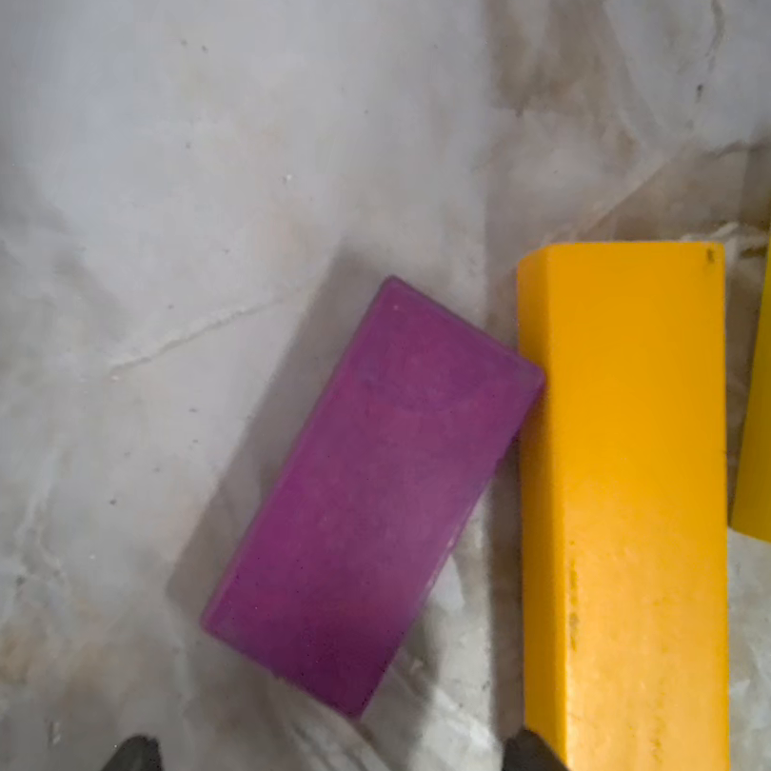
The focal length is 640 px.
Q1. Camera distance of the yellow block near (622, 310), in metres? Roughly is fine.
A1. Somewhere near 0.10 m.

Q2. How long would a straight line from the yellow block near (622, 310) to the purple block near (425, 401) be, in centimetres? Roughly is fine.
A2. It comes to 3 cm.

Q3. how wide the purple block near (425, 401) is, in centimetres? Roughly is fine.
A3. Maybe 3 cm.

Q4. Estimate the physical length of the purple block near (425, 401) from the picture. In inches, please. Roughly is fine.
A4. Somewhere around 2 in.

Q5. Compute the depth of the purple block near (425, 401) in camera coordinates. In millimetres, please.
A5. I'd estimate 99 mm.

